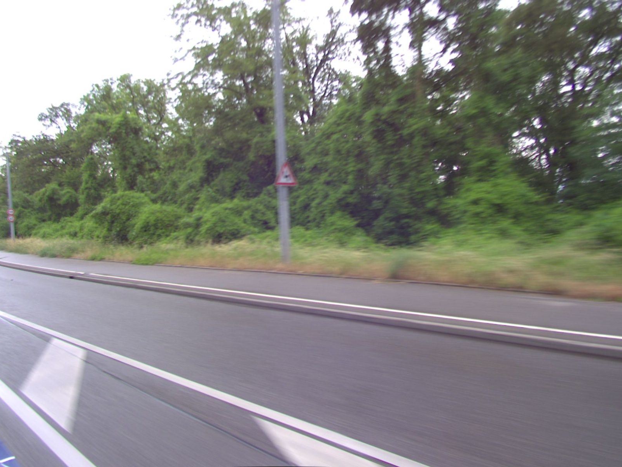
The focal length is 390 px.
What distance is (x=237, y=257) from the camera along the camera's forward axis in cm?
1333

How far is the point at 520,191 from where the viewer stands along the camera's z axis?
13.6 meters

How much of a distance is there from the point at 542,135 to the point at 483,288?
13.4 meters

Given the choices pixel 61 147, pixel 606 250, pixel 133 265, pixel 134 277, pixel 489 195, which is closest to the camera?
pixel 606 250

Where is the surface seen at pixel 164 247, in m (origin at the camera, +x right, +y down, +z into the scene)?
(-6.93, 0.66, 17.90)

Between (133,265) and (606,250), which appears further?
(133,265)

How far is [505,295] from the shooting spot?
7.50 metres

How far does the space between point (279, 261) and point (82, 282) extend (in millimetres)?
6561

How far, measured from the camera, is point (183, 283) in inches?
421

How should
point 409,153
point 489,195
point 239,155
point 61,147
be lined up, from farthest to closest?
point 61,147 → point 239,155 → point 409,153 → point 489,195

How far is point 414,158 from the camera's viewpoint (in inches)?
661

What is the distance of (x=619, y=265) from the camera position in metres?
8.85

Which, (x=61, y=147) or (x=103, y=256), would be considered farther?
(x=61, y=147)

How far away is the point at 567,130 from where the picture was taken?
17712 mm

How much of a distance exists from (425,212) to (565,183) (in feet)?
21.1

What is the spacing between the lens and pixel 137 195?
21.9 metres

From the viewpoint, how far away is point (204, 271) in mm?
12788

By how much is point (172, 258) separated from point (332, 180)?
8.82 metres

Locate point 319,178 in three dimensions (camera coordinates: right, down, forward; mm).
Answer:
(391, -2751, 20040)

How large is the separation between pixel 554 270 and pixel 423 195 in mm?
8724

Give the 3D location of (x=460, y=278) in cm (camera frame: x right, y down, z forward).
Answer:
(326, 96, 880)

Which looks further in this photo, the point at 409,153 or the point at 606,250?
the point at 409,153

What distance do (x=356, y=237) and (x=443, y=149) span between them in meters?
8.27
